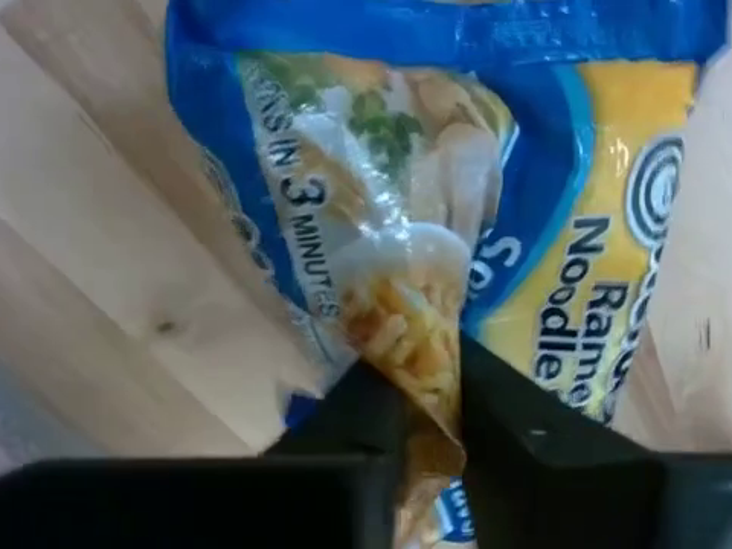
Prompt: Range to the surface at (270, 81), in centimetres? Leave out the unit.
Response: 7.1

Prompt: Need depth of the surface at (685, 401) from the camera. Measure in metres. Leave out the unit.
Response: 0.181

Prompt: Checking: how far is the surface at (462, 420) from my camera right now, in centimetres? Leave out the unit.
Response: 8.4

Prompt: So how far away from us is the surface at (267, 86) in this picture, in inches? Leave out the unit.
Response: 2.8

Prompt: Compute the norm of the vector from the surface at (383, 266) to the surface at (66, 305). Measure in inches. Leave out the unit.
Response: 3.9

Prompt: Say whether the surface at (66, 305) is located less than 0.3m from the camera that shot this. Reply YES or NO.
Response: YES.

